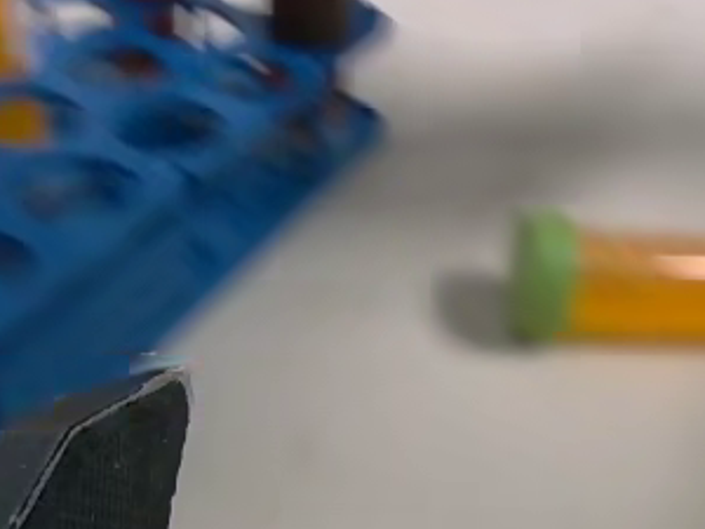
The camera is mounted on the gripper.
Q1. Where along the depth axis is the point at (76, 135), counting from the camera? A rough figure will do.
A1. 9 inches

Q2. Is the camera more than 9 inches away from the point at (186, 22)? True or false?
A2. true

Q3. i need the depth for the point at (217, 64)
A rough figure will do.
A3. 11 inches

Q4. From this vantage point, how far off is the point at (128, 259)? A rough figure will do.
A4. 9 inches

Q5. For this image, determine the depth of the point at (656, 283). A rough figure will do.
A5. 9 inches

